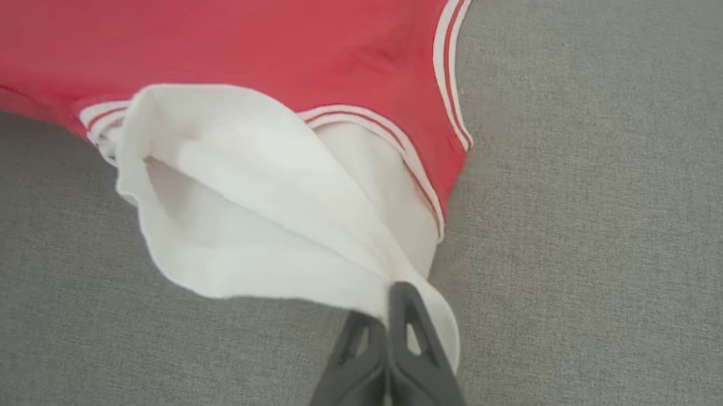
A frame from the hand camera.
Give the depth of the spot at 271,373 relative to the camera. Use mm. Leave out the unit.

219

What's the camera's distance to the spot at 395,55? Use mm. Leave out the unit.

300

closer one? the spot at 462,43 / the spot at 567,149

spot at 567,149

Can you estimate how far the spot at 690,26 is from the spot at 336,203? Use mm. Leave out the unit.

326

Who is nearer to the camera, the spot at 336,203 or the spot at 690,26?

spot at 336,203

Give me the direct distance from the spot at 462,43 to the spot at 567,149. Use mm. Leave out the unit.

98

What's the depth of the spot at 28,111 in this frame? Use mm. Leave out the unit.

282

